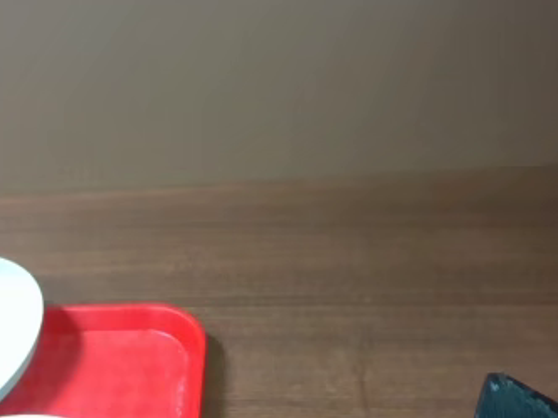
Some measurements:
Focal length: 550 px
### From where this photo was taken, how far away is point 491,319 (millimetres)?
404 millimetres

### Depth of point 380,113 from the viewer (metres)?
0.599 metres

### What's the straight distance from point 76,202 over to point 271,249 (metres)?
0.247 metres

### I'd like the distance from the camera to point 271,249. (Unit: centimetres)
49.6 centimetres

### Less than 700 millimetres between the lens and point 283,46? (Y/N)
Y

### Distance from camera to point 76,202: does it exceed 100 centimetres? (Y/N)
N

